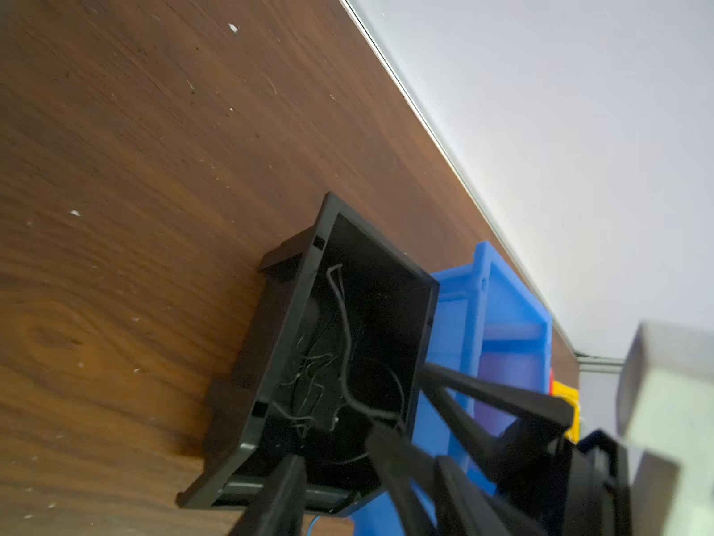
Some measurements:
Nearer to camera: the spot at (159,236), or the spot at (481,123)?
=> spot at (159,236)
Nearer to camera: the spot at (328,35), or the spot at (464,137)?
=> spot at (328,35)
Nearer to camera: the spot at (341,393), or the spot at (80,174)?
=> spot at (80,174)
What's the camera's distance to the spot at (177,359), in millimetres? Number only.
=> 191
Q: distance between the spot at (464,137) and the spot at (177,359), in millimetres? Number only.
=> 449
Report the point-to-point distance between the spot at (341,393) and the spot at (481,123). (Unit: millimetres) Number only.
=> 389
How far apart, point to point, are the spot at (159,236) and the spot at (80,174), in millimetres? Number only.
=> 48
